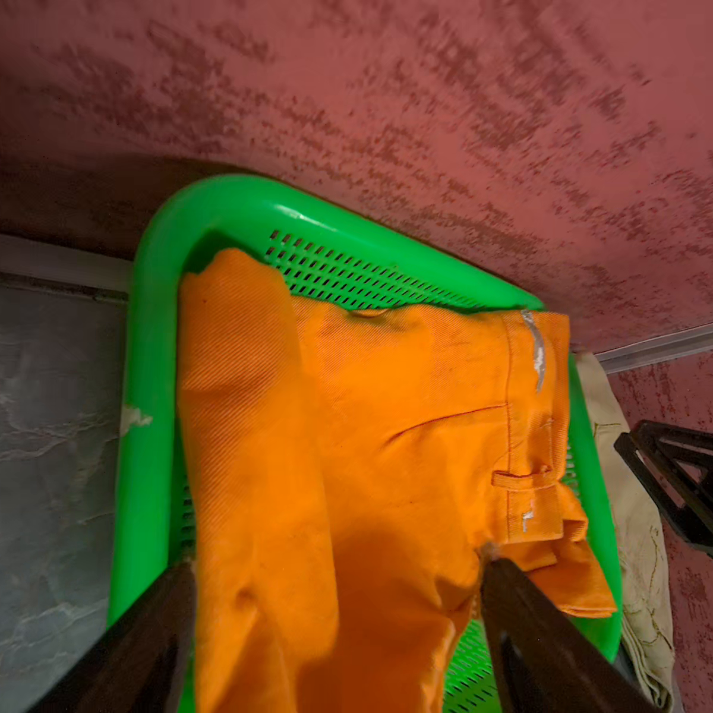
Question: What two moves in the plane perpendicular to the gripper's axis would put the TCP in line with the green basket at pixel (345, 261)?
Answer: The gripper should go 0.004m to the right and 0.023m up.

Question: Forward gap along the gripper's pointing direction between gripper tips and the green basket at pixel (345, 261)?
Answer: 0.184m along the approach axis.

